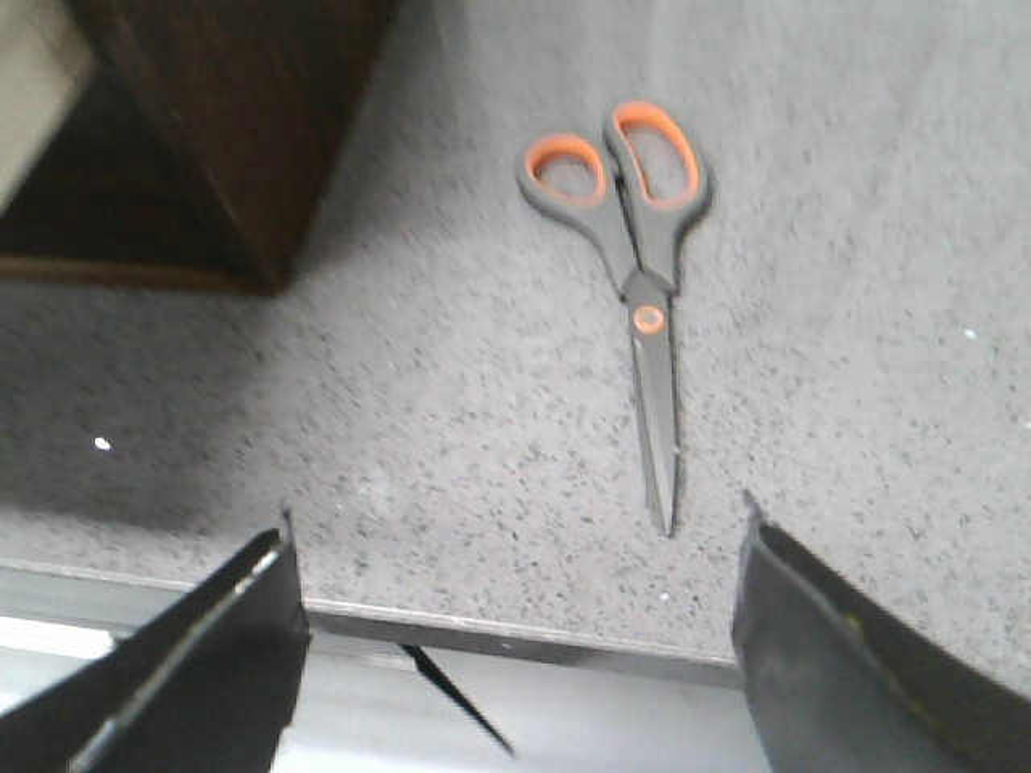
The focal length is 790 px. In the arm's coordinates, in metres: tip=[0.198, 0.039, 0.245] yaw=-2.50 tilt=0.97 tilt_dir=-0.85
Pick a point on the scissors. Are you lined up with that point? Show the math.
Scissors: at (635, 226)
Going straight down, the gripper lands at: (585, 744)
Offset right in the image ≈ 0.035 m
Offset up in the image ≈ 0.185 m
Image right, in the arm's axes = (cos(yaw), sin(yaw)) = (cos(-2.50), sin(-2.50)) = (-0.801, -0.598)
Image up, in the arm's axes = (-sin(yaw), cos(yaw)) = (0.598, -0.801)
Move = offset right × image right + offset up × image up = 0.035 × (-0.801, -0.598) + 0.185 × (0.598, -0.801) = (0.083, -0.169) m
Target = tip + move = (0.198, 0.039) + (0.083, -0.169) = (0.281, -0.130) m
Length of the move = √(0.083² + (-0.169)²) = 0.188 m
Lined up (within 0.02 m)? 0.188 ≥ 0.02, so no
